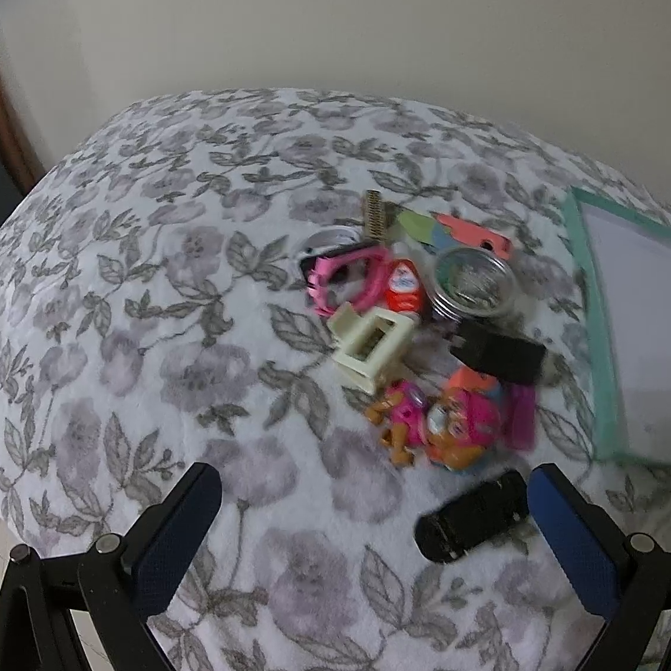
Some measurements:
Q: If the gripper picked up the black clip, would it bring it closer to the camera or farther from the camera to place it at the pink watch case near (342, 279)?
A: farther
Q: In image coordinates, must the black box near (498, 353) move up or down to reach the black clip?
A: down
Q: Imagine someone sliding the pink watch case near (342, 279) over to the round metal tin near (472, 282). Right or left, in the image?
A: right
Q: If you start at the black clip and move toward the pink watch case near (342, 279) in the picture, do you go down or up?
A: up
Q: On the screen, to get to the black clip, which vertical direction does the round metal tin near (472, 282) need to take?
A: down
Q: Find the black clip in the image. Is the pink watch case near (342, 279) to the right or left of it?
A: left
